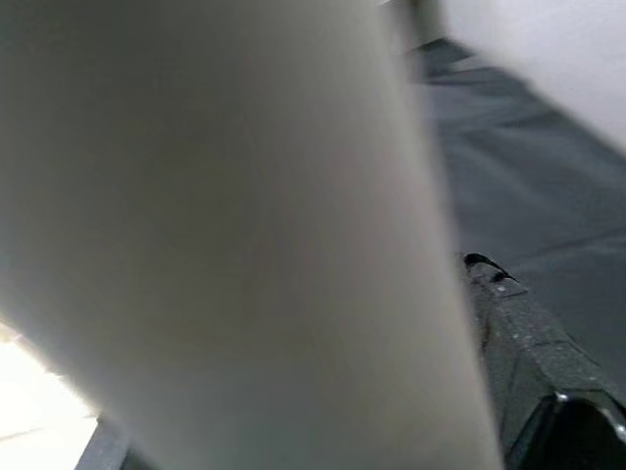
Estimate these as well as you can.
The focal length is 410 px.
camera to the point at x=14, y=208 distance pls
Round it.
around 5 centimetres

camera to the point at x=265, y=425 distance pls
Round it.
around 6 centimetres

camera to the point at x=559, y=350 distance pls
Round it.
around 6 centimetres

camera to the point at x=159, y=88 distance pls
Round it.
around 4 centimetres

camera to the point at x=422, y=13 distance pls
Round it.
around 74 centimetres

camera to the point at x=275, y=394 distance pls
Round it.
around 6 centimetres

